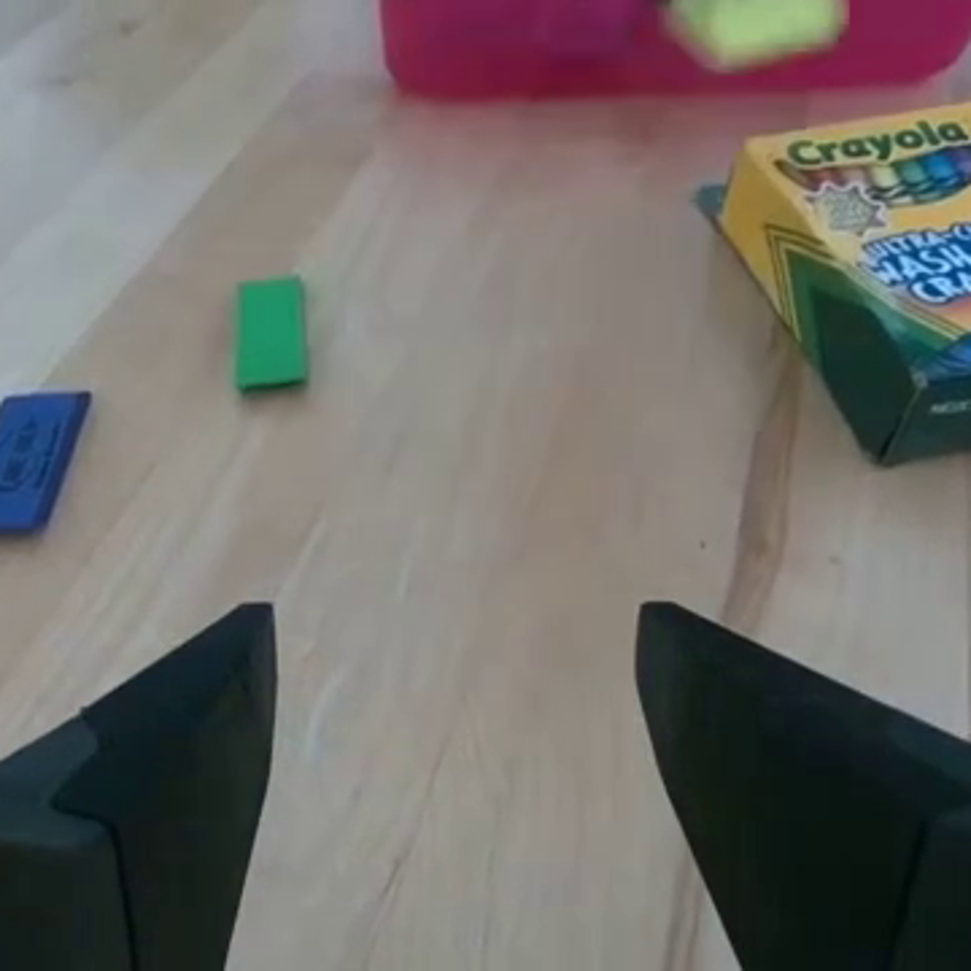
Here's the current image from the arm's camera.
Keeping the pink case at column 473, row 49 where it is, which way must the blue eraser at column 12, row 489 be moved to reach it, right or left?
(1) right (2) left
(1) right

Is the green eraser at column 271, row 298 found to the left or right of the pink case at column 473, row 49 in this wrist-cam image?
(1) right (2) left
(2) left

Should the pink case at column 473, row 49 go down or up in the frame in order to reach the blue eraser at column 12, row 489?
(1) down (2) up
(1) down

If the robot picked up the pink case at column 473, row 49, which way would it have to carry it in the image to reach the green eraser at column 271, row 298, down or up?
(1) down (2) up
(1) down

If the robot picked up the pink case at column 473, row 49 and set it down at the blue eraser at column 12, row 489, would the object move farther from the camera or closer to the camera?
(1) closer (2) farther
(1) closer

